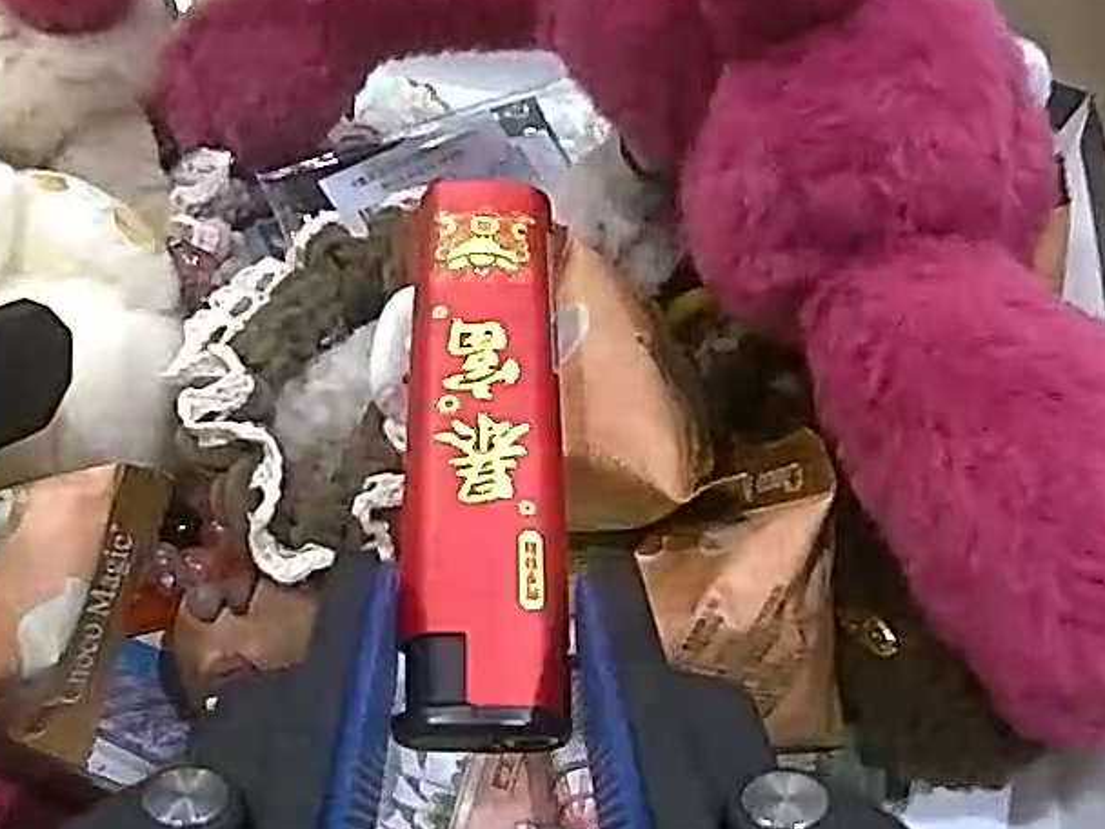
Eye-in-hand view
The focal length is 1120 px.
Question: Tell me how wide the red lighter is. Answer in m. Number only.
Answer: 0.018

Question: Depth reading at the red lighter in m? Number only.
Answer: 0.125

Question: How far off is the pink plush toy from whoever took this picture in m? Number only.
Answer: 0.146

